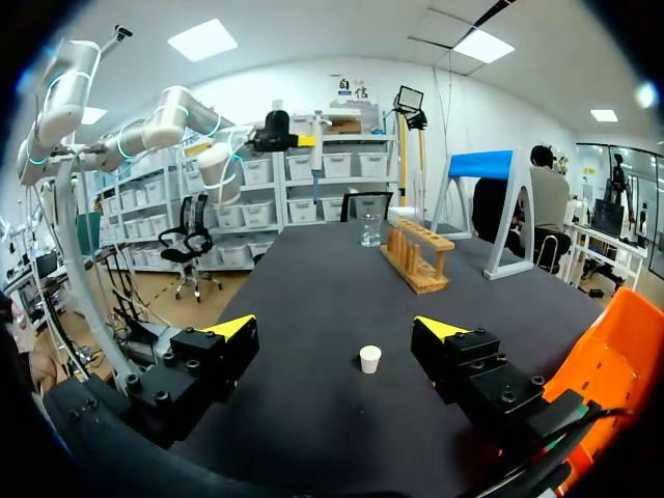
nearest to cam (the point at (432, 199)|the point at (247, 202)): point at (247, 202)
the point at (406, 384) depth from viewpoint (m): 0.18
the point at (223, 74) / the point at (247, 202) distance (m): 1.93
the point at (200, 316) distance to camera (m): 1.48
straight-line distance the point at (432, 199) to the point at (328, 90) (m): 1.90
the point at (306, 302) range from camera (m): 0.35
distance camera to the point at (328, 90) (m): 2.20
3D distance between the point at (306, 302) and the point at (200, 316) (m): 1.63
